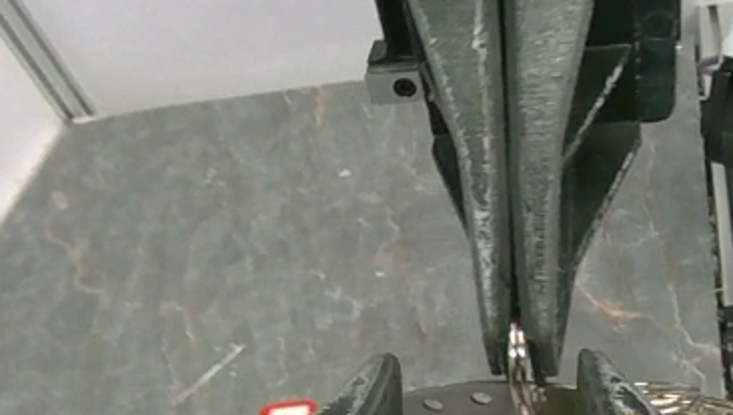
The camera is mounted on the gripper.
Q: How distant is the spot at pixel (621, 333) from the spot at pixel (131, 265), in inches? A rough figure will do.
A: Straight line: 18 in.
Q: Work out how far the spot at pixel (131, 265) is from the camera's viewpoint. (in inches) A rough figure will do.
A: The spot at pixel (131, 265) sits about 33 in away.
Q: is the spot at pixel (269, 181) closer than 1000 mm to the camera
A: Yes.
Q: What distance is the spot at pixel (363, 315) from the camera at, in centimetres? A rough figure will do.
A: Roughly 69 cm from the viewpoint.
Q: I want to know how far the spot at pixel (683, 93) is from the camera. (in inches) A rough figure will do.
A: I'd estimate 30 in.
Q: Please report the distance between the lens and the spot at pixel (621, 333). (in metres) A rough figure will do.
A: Roughly 0.59 m from the viewpoint.
